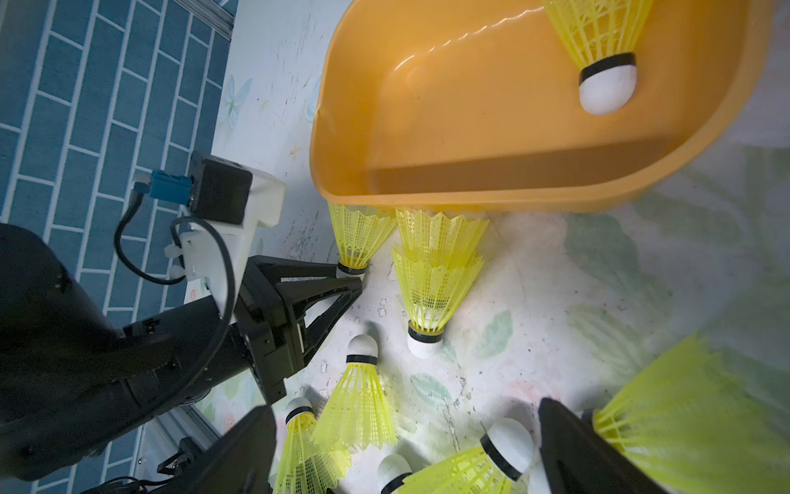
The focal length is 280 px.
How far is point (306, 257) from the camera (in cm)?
32.5
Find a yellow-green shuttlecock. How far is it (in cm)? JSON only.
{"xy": [684, 422], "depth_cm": 12.0}
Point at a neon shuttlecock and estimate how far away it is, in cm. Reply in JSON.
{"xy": [311, 470], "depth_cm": 24.9}
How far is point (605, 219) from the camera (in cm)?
16.5
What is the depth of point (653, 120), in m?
0.157
